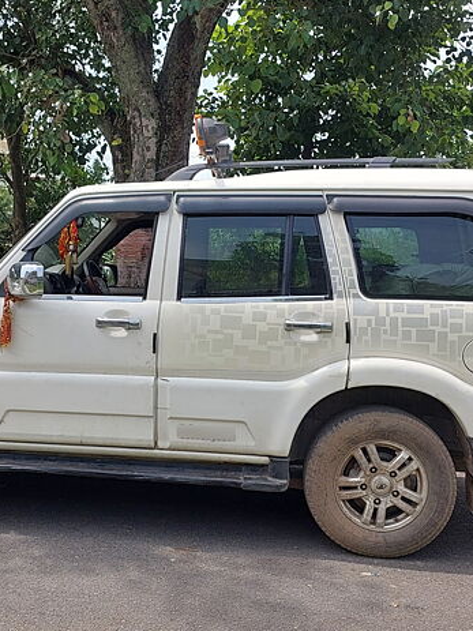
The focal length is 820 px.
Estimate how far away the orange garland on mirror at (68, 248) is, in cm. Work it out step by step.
Edge pixels: (71, 221), (70, 277)
Actual span ≈ 33.0 cm
Span in the image = √((71 - 70)² + (277 - 221)²) = 56 px
Distance = focal length × actual span / span in the image = 820 × 33.0 / 56 = 483.2 cm
